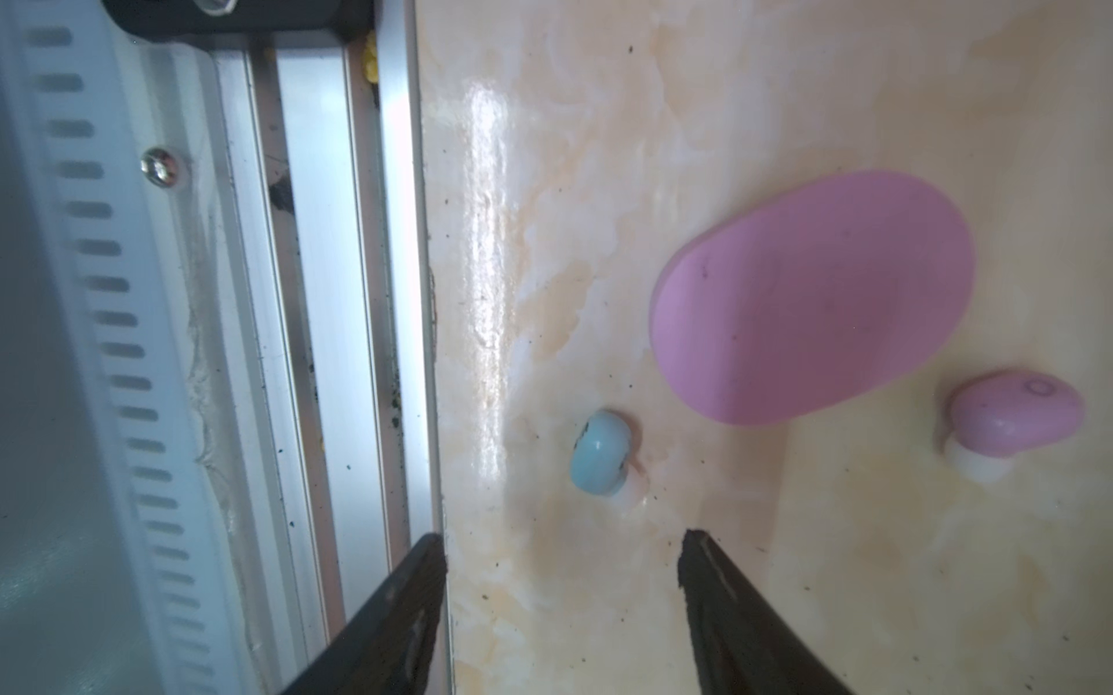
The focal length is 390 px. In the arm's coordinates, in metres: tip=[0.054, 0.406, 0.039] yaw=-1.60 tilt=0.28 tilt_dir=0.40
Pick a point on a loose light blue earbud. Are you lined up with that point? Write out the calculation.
Loose light blue earbud: at (601, 453)
Where the gripper would land: (572, 490)
Offset right in the picture: about 0.008 m
Offset up in the picture: about 0.019 m
Picture right, in the arm's axes = (cos(yaw), sin(yaw)) = (cos(-1.60), sin(-1.60)) = (-0.029, -1.000)
Picture up, in the arm's axes = (-sin(yaw), cos(yaw)) = (1.000, -0.029)
Move = offset right * picture right + offset up * picture up = 0.008 * (-0.029, -1.000) + 0.019 * (1.000, -0.029) = (0.019, -0.009) m
Goal = tip + move = (0.054, 0.406) + (0.019, -0.009) = (0.073, 0.397) m
Distance to move = sqrt(0.019^2 + (-0.009)^2) = 0.021 m
Lined up (within 0.02 m)? 0.021 >= 0.02, so no
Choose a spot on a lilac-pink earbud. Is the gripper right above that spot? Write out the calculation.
Lilac-pink earbud: at (1018, 415)
Where the gripper would land: (572, 490)
Offset right in the picture: about 0.100 m
Offset up in the picture: about 0.036 m
Picture right, in the arm's axes = (cos(yaw), sin(yaw)) = (cos(-1.60), sin(-1.60)) = (-0.029, -1.000)
Picture up, in the arm's axes = (-sin(yaw), cos(yaw)) = (1.000, -0.029)
Move = offset right * picture right + offset up * picture up = 0.100 * (-0.029, -1.000) + 0.036 * (1.000, -0.029) = (0.033, -0.101) m
Goal = tip + move = (0.054, 0.406) + (0.033, -0.101) = (0.087, 0.305) m
Distance to move = sqrt(0.033^2 + (-0.101)^2) = 0.106 m
Lined up (within 0.02 m)? 0.106 >= 0.02, so no
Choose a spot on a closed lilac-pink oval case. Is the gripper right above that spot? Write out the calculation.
Closed lilac-pink oval case: at (813, 302)
Where the gripper would land: (572, 490)
Offset right in the picture: about 0.048 m
Offset up in the picture: about 0.059 m
Picture right, in the arm's axes = (cos(yaw), sin(yaw)) = (cos(-1.60), sin(-1.60)) = (-0.029, -1.000)
Picture up, in the arm's axes = (-sin(yaw), cos(yaw)) = (1.000, -0.029)
Move = offset right * picture right + offset up * picture up = 0.048 * (-0.029, -1.000) + 0.059 * (1.000, -0.029) = (0.058, -0.050) m
Goal = tip + move = (0.054, 0.406) + (0.058, -0.050) = (0.112, 0.356) m
Distance to move = sqrt(0.058^2 + (-0.050)^2) = 0.077 m
Lined up (within 0.02 m)? 0.077 >= 0.02, so no
